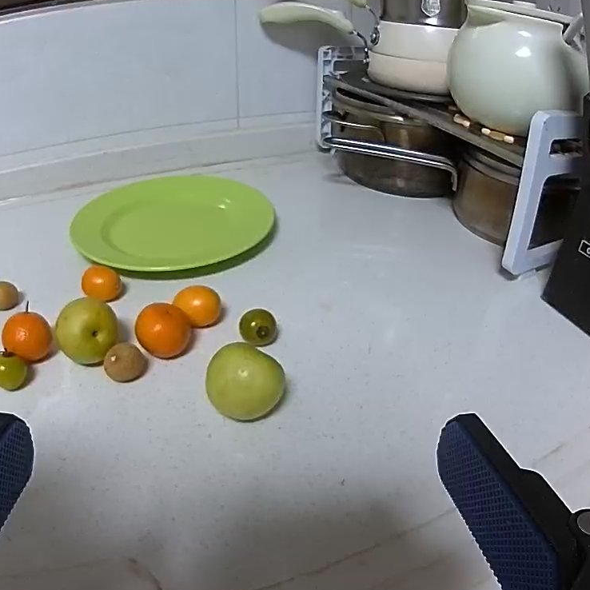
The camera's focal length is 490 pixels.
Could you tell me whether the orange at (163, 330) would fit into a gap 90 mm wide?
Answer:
yes
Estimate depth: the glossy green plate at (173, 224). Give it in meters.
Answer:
approx. 0.540 m
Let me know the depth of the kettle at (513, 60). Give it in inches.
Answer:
approx. 14.4 in
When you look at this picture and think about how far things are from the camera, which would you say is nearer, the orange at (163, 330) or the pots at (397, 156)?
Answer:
the orange
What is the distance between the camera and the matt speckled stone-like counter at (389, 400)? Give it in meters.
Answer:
approx. 0.318 m
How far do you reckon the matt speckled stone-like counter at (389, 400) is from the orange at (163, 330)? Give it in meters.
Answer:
approx. 0.166 m
